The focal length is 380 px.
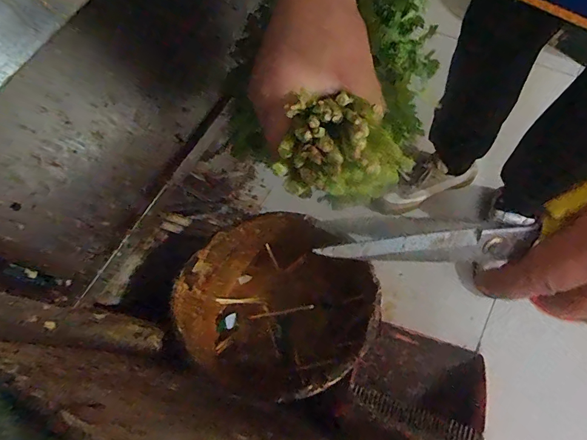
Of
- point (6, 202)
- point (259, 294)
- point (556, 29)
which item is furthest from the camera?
point (259, 294)

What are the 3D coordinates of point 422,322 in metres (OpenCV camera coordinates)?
(0.289, 0.231, 0.838)

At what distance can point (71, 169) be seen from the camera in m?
0.349

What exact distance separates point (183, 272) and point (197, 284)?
6.1 cm

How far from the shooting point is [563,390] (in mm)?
781

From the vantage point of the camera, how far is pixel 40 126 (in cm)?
30.7

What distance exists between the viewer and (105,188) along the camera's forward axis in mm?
388

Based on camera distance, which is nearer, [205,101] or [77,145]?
[77,145]

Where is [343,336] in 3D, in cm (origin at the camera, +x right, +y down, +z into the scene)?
(9.4, 21.8, 71.1)

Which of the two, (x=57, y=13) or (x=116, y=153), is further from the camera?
(x=116, y=153)

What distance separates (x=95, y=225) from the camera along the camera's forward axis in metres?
0.396

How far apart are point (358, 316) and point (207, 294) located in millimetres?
278

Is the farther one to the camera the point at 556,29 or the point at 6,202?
the point at 556,29

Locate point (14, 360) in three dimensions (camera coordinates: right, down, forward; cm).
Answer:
(-25.1, 12.7, 37.3)

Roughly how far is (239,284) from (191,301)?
0.144 m

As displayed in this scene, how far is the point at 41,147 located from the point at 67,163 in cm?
2.8

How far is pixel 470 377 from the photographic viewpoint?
0.749 metres

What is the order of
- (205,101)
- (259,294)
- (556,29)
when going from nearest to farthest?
1. (205,101)
2. (556,29)
3. (259,294)

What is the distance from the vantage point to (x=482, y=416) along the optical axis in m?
0.685

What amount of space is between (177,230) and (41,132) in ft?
1.290

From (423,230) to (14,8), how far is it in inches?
8.73

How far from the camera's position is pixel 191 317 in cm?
66.1

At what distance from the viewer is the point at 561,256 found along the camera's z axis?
172mm
